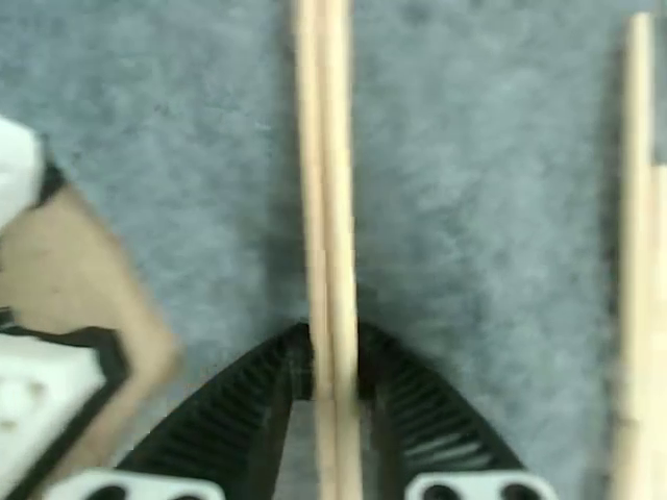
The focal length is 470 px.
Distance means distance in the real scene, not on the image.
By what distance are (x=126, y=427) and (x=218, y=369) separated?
2.7 cm

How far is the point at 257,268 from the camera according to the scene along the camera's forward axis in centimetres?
11.6

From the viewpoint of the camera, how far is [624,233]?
0.114 m

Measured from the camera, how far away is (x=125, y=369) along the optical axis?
0.380ft

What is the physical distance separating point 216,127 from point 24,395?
0.243 ft

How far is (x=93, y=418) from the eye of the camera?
0.114 metres

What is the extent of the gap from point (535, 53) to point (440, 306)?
2.53 inches

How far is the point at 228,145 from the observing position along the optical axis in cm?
11.4

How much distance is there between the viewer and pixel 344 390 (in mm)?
110

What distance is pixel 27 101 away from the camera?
0.371 ft

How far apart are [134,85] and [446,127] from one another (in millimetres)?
75

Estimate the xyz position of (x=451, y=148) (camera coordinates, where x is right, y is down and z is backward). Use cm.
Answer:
(2.5, -2.5, -11.3)

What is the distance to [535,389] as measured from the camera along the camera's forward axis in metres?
0.116

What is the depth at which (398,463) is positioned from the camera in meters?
0.082

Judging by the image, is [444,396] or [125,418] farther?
[125,418]

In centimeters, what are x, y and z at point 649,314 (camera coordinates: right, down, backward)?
(7.3, 1.5, -11.3)

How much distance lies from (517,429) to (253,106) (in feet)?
0.336

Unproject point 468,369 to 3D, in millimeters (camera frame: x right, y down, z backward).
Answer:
(30, 29, -116)

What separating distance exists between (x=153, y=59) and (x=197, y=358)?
0.073 m
